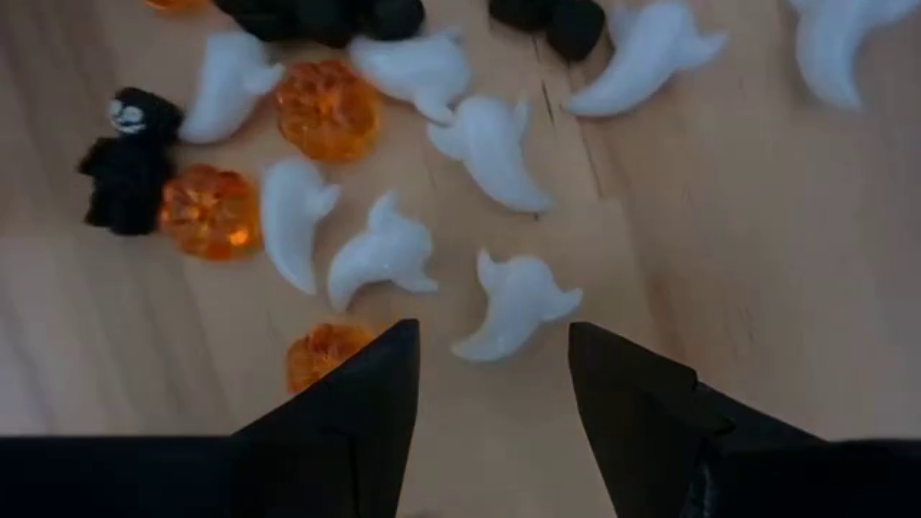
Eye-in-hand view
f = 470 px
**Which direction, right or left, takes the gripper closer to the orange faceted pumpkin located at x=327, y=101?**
left

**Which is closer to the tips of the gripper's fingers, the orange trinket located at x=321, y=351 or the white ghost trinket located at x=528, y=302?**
the white ghost trinket

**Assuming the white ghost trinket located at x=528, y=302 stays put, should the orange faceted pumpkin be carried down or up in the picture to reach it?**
down

